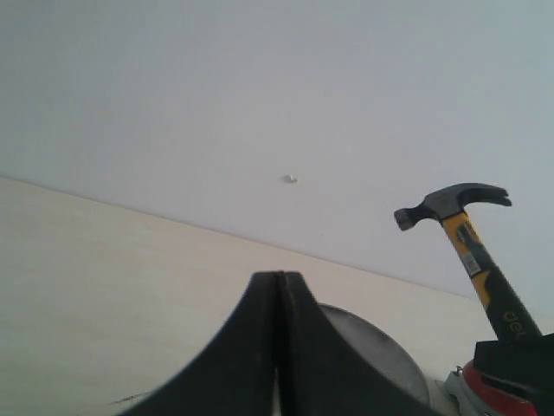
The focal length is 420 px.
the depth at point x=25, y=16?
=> Depth: 56.6 centimetres.
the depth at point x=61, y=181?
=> Depth: 66.1 centimetres.
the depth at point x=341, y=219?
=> Depth: 72.2 centimetres.
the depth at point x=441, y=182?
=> Depth: 70.6 centimetres.
